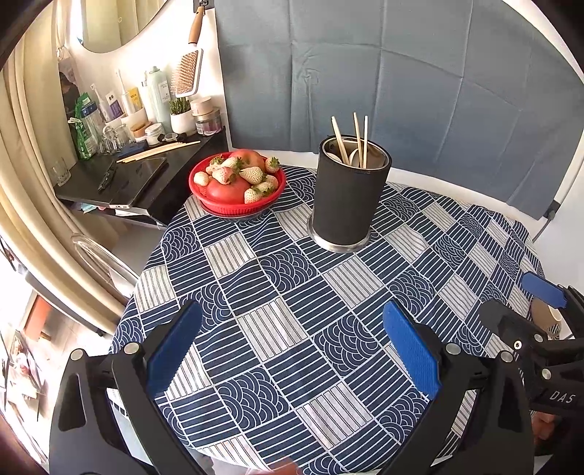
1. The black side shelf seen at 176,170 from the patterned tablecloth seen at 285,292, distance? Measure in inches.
Approx. 13.6in.
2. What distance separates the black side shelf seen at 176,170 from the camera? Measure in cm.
Approx. 42.6cm.
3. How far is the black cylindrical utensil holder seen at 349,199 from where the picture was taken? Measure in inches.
Approx. 11.7in.
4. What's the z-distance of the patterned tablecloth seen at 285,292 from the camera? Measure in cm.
Approx. 32.6cm.
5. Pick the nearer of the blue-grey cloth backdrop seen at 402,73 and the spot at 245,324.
The spot at 245,324.
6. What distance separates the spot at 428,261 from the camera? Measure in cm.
Approx. 35.9cm.
